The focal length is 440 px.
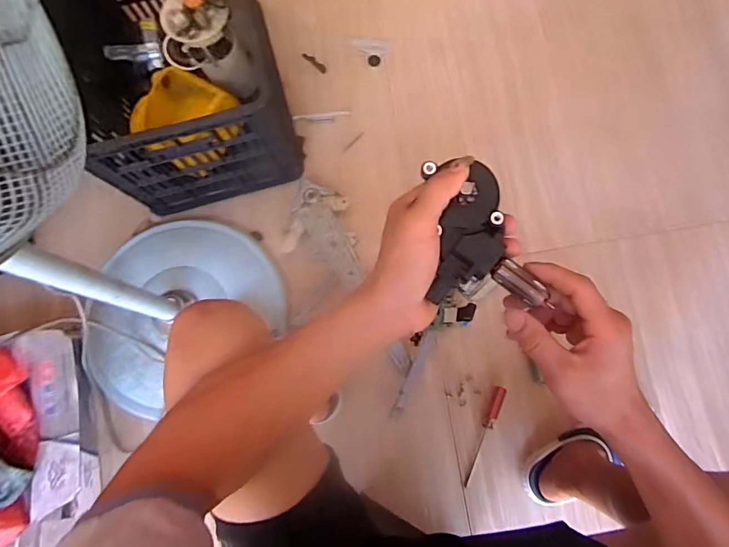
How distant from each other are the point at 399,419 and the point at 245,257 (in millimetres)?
439

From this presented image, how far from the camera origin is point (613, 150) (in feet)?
2.949

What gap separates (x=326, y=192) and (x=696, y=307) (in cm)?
77.1

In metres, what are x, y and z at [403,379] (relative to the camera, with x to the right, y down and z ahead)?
(0.076, 0.200, 0.832)

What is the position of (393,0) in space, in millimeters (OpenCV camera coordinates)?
(68, -615, 996)

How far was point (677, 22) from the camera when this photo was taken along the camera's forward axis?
92.4 centimetres

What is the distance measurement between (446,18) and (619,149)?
47.6cm

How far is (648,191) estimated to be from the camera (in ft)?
2.840

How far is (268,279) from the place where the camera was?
89.5cm

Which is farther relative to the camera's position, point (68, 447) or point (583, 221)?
point (583, 221)

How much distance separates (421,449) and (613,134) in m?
0.768

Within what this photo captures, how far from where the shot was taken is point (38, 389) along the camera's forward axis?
76.5 centimetres

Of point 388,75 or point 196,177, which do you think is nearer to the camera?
point 196,177

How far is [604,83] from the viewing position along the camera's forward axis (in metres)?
0.932

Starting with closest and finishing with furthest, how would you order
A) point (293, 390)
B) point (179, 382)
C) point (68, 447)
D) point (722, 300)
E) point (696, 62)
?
point (293, 390) < point (179, 382) < point (68, 447) < point (722, 300) < point (696, 62)

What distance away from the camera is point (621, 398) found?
31.4 cm

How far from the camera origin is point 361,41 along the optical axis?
0.992 m

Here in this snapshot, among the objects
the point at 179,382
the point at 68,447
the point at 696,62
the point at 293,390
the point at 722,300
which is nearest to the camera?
the point at 293,390

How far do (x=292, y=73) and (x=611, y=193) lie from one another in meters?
0.731

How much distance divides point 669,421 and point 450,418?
41.2cm

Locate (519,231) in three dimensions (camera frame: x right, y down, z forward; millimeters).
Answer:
(317, -84, 872)

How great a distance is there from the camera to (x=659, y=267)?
831 millimetres
